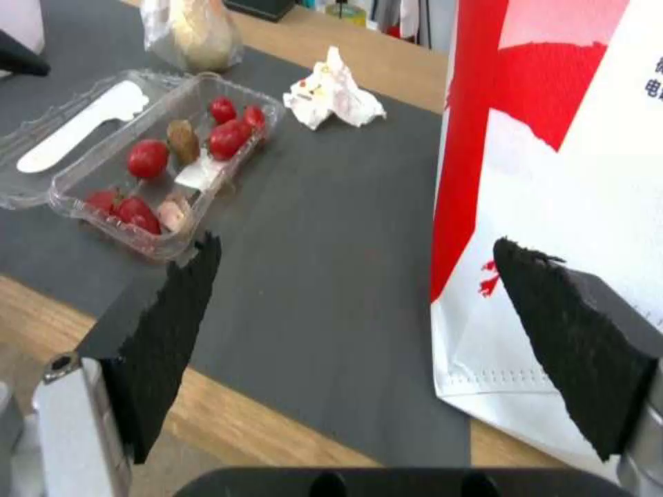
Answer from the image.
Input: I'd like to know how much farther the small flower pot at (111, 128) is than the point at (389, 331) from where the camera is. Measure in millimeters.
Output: not in frame
Input: Where in the image can you see any tray?
Output: (166, 159)
Input: Let me know the depth of the point at (77, 365). Measure in millimeters.
Output: 71
